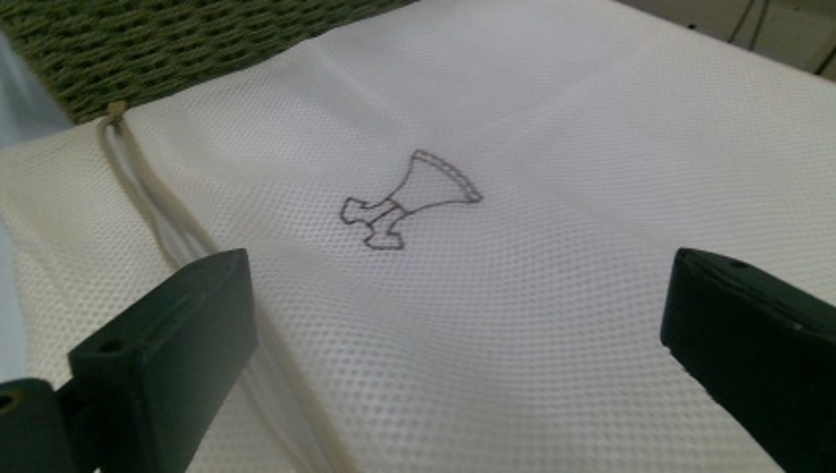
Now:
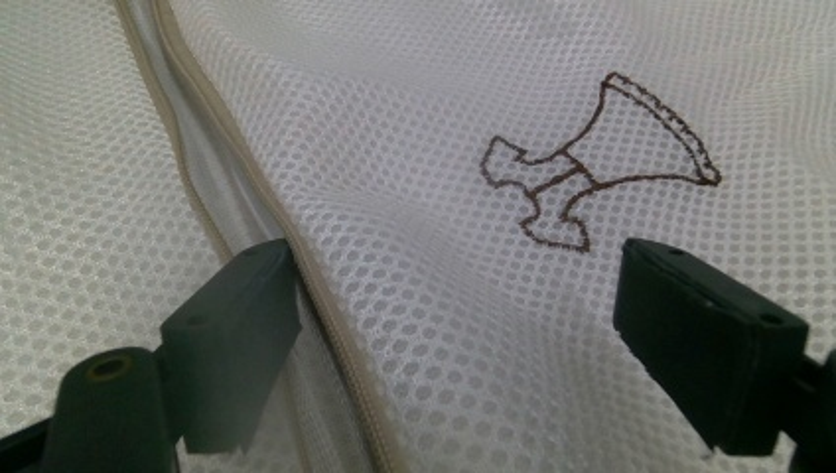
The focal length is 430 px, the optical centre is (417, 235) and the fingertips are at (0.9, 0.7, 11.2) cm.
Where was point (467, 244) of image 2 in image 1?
[332, 256]
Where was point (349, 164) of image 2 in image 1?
[260, 226]
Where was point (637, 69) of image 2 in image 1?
[430, 146]
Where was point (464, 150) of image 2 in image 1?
[329, 208]
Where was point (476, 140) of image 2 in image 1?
[336, 202]
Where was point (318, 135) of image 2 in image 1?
[239, 212]
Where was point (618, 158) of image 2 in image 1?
[419, 197]
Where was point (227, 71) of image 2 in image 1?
[183, 187]
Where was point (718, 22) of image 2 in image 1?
[476, 113]
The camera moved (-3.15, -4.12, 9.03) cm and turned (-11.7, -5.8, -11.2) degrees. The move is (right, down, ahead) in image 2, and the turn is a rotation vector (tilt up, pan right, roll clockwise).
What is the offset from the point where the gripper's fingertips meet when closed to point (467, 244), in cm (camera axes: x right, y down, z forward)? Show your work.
Match in image 1: (332, 256)
Lens distortion: small
With the camera's turn undone = (332, 256) rotated by (11.7, 5.8, 11.2) degrees = (382, 156)
Shift in y = 156 - 244 = -88 px
Pixels from centre = 156 - 235 = -79 px
Depth = (focal length · move down - pixels from centre · move ahead) / shift = (430 · (-4.12) - (-79) · 9.03) / (-88) = (-1771.6 - (-713.37)) / (-88) = -1058.23 / (-88) = 12.0 cm
Right of the camera = (x - centre x) · depth / focal length = (467 - 417) · 12.0 / 430 = 1.4 cm
Down from the camera = (y - centre y) · depth / focal length = (244 - 235) · 12.0 / 430 = 0.3 cm
From the fingertips = (right, down, depth) - fingertips = (1.4, 0.3, 12.0) - (0.9, 0.7, 11.2) = (0.5, -0.4, 0.8) cm
Would closing now pinch that exact spot? maybe
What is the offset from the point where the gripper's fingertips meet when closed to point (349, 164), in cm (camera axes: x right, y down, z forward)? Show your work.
Match in image 1: (260, 226)
Lens distortion: small
With the camera's turn undone = (260, 226) rotated by (11.7, 5.8, 11.2) degrees = (317, 112)
Shift in y = 112 - 164 = -52 px
Pixels from centre = 112 - 235 = -123 px
Depth = (focal length · move down - pixels from centre · move ahead) / shift = (430 · (-4.12) - (-123) · 9.03) / (-52) = (-1771.6 - (-1110.69)) / (-52) = -660.91 / (-52) = 12.7 cm
Right of the camera = (x - centre x) · depth / focal length = (349 - 417) · 12.7 / 430 = -2.0 cm
Down from the camera = (y - centre y) · depth / focal length = (164 - 235) · 12.7 / 430 = -2.1 cm
From the fingertips = (right, down, depth) - fingertips = (-2.0, -2.1, 12.7) - (0.9, 0.7, 11.2) = (-2.9, -2.8, 1.5) cm
Would closing now pinch that exact spot? no
